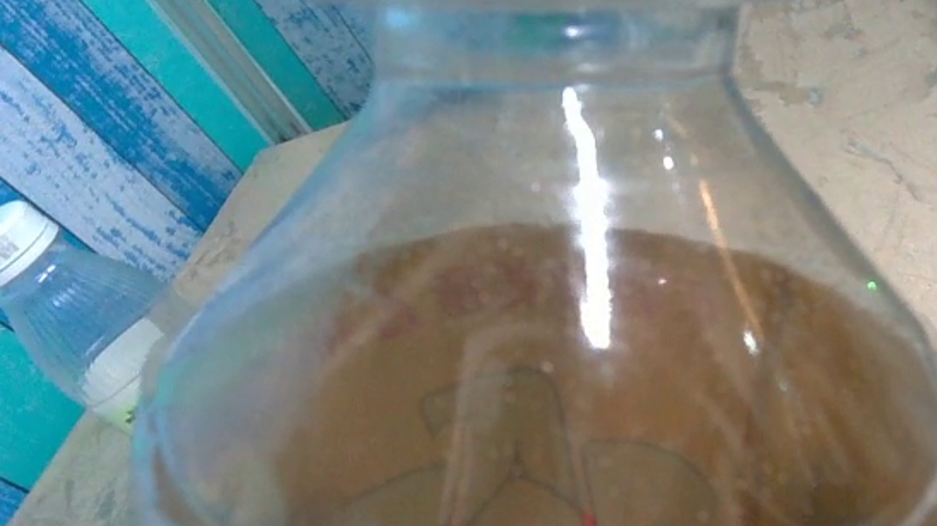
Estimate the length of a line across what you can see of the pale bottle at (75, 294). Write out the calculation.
Physical size ≈ 5.3 cm
Endpoints: (36, 363), (98, 255)
Size in the image = sqrt((98 - 36)^2 + (363 - 255)^2) = 125 px
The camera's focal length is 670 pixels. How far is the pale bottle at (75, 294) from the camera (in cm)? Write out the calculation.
Depth = focal length * physical size / size in the image = 670 * 5.3 / 125 = 28.4 cm
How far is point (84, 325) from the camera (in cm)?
28.3
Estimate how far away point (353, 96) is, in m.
0.78
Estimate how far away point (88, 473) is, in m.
0.47
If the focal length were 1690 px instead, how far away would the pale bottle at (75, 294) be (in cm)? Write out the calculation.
Depth = focal length * physical size / size in the image = 1690 * 5.3 / 125 = 71.7 cm
